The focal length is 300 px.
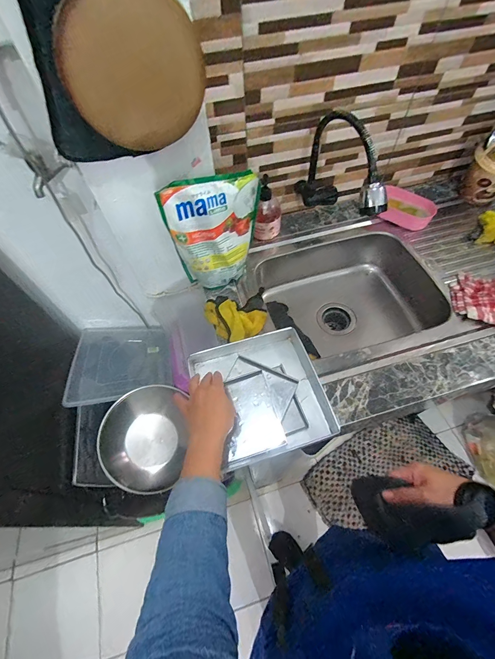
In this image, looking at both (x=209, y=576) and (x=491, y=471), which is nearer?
(x=209, y=576)

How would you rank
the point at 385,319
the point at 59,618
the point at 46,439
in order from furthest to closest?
the point at 59,618 > the point at 385,319 > the point at 46,439

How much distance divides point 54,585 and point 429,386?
1.372 meters

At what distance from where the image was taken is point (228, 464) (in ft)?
1.689

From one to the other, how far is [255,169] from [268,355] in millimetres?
452

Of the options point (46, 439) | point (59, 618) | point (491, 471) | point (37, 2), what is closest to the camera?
point (37, 2)

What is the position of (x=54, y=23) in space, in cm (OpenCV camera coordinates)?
(-23.6, -37.5, 36.8)

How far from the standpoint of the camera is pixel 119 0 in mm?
370

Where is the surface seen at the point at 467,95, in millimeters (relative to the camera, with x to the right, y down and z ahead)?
(534, -568, 729)

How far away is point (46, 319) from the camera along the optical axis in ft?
2.668

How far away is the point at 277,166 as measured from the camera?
0.735 meters

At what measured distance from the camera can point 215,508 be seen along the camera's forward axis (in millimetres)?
349

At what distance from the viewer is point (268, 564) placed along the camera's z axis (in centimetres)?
106.6

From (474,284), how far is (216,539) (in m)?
0.774

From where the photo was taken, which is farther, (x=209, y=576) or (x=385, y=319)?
(x=385, y=319)

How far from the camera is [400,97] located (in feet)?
2.255

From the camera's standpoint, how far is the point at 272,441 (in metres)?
0.532

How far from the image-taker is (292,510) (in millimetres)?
1162

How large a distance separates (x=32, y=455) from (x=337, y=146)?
1.016 m

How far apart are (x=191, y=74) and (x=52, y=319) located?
0.710 m

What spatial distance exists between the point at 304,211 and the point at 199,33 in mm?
467

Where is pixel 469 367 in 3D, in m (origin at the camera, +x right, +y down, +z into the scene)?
(0.451, 0.077, 0.610)

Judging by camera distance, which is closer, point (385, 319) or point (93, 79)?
point (93, 79)
